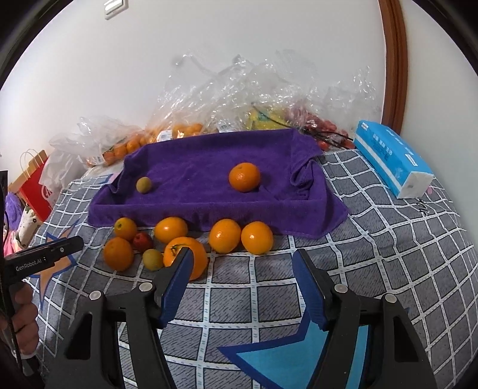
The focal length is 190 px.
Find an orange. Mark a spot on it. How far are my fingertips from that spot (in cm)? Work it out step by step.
Where the fingertips would meet: pixel (244, 254), depth ≈ 12.9 cm
Orange: pixel (256, 235), depth ≈ 17.2 cm
Ahead = object depth − fingertip depth = 17.2 − 12.9 = 4.3 cm
Right of the fingertips ≈ 1.2 cm
Down from the fingertips ≈ -0.7 cm
Distance = √(ahead² + right² + down²) = √(4.3² + 1.2² + (-0.7)²) = 4.5 cm
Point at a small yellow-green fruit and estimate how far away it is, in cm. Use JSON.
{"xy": [143, 184], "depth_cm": 26.7}
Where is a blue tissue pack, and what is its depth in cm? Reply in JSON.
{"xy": [381, 149], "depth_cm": 22.6}
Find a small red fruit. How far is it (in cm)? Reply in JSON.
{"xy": [142, 243], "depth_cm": 19.0}
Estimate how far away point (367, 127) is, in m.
0.252
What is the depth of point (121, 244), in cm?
17.6
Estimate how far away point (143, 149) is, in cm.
35.0
